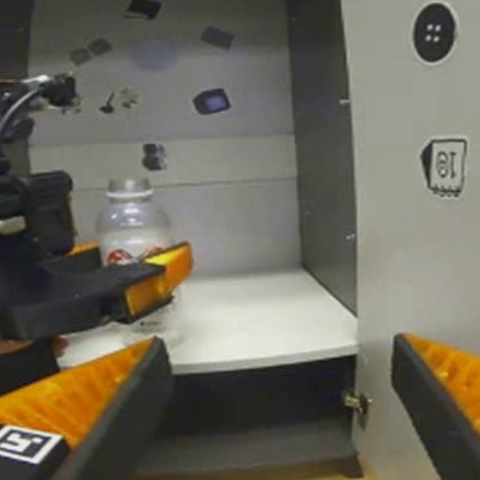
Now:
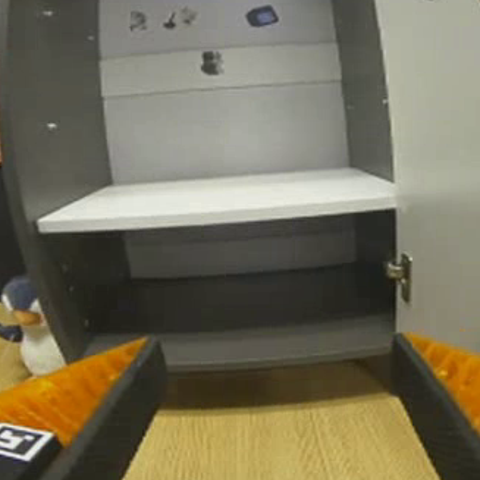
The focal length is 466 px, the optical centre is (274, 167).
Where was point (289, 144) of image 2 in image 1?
[237, 248]
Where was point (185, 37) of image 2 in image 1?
[124, 124]
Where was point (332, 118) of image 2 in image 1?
[285, 220]
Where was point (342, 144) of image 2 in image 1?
[295, 247]
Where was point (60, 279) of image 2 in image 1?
hidden
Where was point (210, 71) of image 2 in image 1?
[152, 165]
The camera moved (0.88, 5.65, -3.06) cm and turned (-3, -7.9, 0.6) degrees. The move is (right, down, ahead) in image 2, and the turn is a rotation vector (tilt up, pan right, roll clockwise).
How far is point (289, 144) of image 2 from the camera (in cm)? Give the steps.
In image 1: (237, 248)
Lens distortion: too large to triangulate
Depth ~ 30.6 cm
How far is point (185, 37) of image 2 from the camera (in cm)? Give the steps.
In image 1: (124, 124)
Lens distortion: too large to triangulate
Depth ~ 29.4 cm
